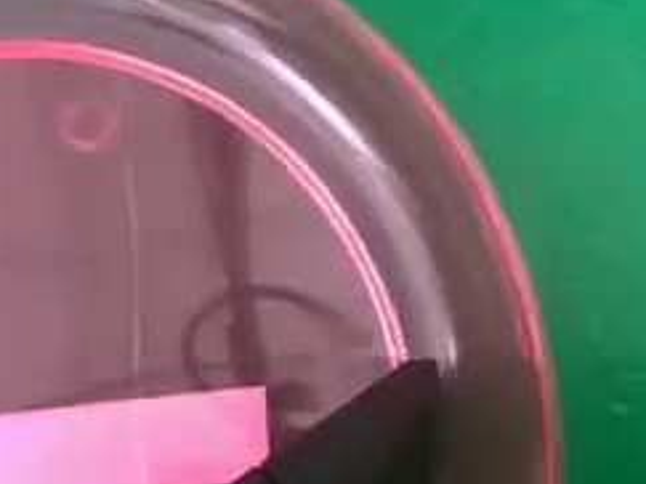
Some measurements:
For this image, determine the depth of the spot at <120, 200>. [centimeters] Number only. 13.4
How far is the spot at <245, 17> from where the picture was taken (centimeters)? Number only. 13.3
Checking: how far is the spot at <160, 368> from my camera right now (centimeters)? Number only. 12.8
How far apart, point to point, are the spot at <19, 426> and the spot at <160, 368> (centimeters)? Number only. 2.1
